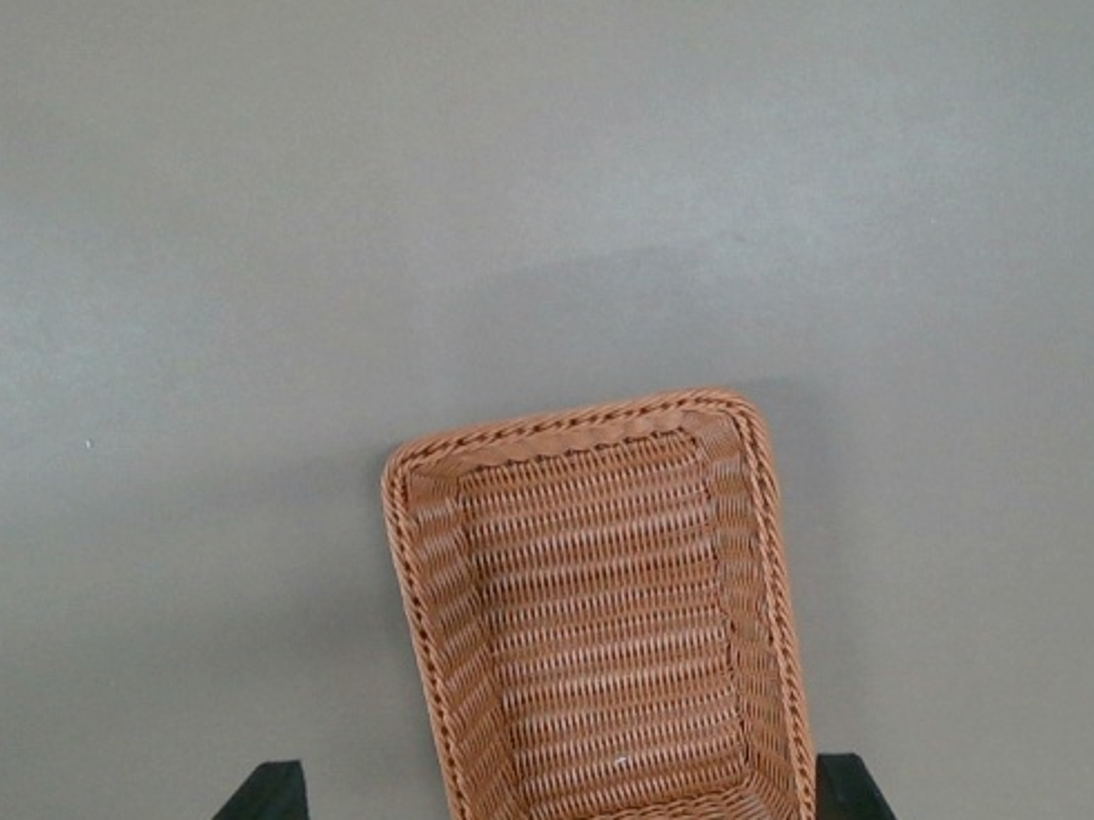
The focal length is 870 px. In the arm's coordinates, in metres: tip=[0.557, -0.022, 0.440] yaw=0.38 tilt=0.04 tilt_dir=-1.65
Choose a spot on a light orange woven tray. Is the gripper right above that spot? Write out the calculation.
Light orange woven tray: at (587, 553)
Where the gripper would land: (609, 449)
Offset right in the image ≈ -0.017 m
Offset up in the image ≈ -0.073 m
Image right, in the arm's axes = (cos(yaw), sin(yaw)) = (cos(0.38), sin(0.38)) = (0.929, 0.371)
Image up, in the arm's axes = (-sin(yaw), cos(yaw)) = (-0.371, 0.929)
Move = offset right * image right + offset up * image up = -0.017 * (0.929, 0.371) + (-0.073) * (-0.371, 0.929) = (0.011, -0.074) m
New position = tip + move = (0.557, -0.022) + (0.011, -0.074) = (0.568, -0.096) m
Distance to move = sqrt(0.011^2 + (-0.074)^2) = 0.075 m
Lined up (within 0.02 m)? 0.075 >= 0.02, so no
